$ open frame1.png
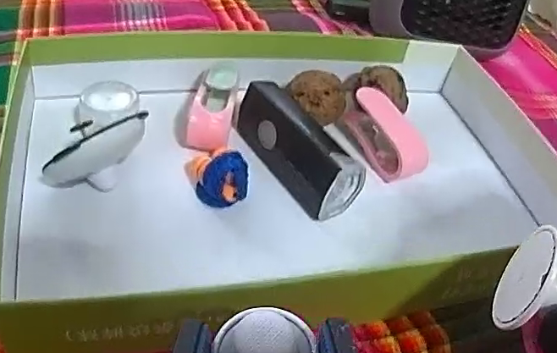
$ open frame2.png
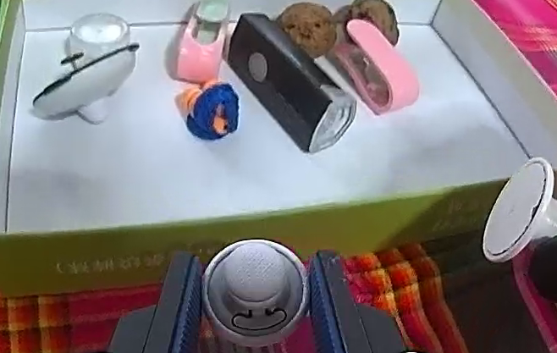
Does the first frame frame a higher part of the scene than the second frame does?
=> yes
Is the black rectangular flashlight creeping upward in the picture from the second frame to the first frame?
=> no
